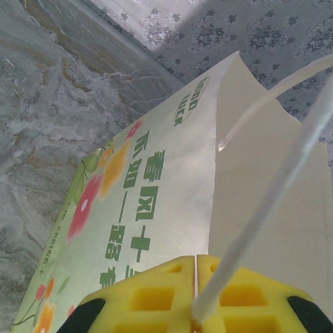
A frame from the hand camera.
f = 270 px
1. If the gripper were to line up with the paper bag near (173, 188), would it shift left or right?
My answer: left.
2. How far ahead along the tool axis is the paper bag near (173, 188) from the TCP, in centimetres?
5.1cm ahead.
